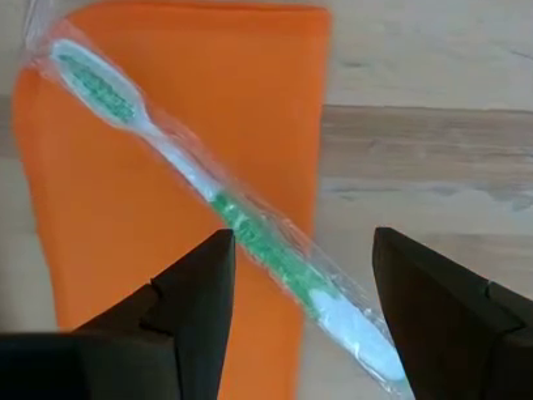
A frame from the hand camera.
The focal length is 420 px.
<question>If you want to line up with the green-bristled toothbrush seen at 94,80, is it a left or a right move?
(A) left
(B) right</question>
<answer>A</answer>
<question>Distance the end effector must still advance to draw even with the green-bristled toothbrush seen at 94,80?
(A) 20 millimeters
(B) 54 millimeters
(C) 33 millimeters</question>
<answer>C</answer>
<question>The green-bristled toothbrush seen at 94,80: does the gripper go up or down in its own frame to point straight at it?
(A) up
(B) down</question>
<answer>A</answer>
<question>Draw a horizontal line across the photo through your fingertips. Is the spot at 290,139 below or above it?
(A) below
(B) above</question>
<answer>B</answer>
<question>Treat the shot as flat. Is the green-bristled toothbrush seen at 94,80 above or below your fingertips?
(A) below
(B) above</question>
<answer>B</answer>
